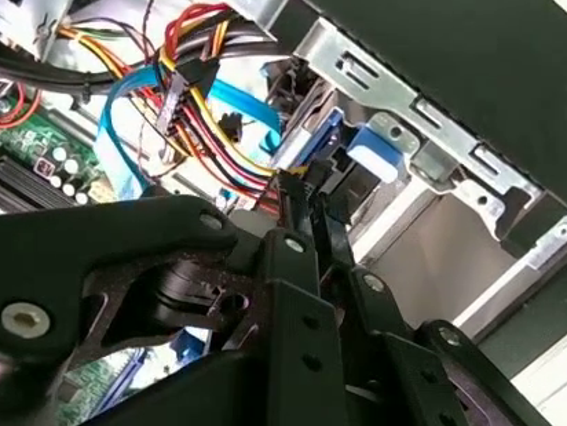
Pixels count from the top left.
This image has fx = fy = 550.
Input: Work out how far the spot at (351, 48) is from the camera's viewpoint.
a: 6.0 inches
b: 9.5 inches
Output: a
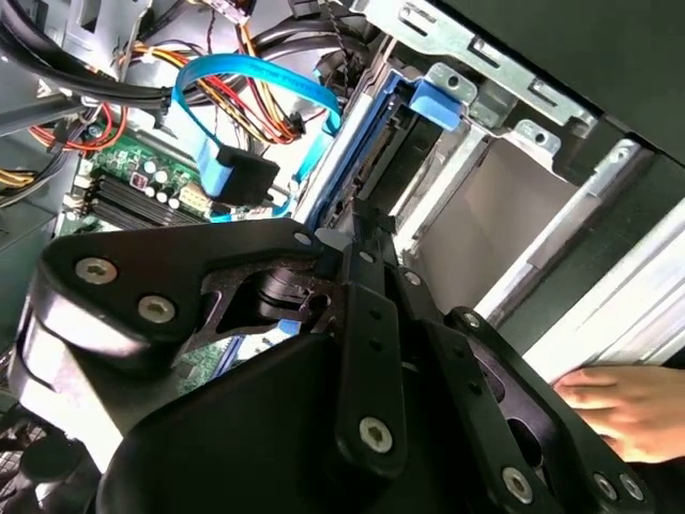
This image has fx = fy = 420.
Input: Work out how far the spot at (447, 96) is from the camera's viewpoint.
a: 2.7 inches
b: 5.5 inches
Output: b
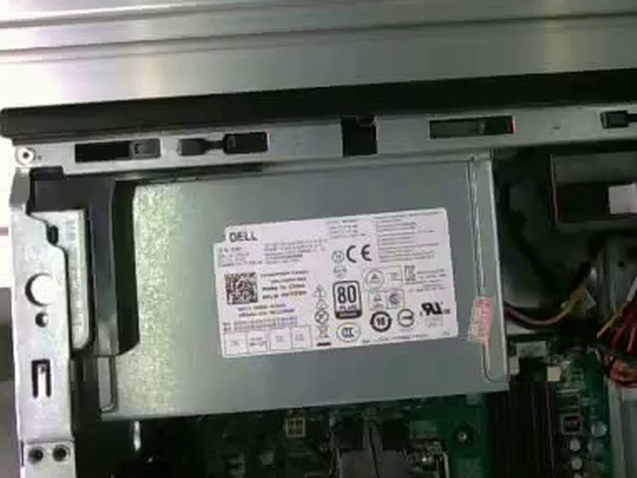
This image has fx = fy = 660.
Input: Work out how far the spot at (94, 355) is from the camera's viewpoint.
a: 8.2 inches
b: 4.6 inches
Output: a
